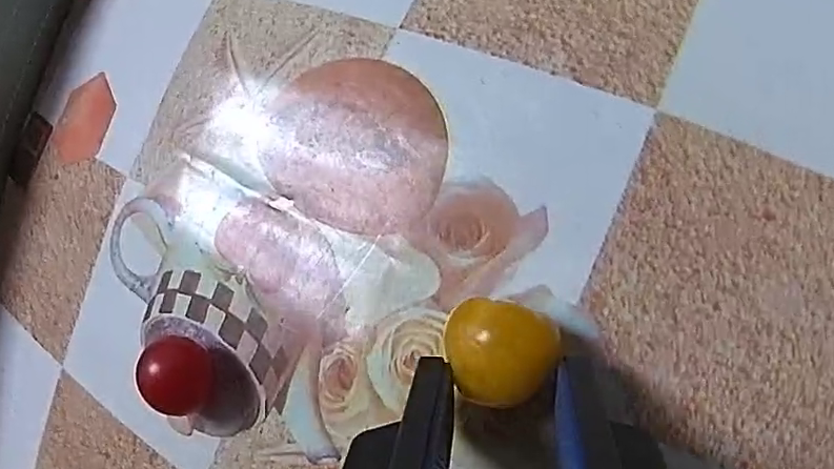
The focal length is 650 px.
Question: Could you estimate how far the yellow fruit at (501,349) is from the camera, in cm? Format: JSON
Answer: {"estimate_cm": 11.6}

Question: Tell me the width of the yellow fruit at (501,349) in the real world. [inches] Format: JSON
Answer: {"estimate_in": 0.8}

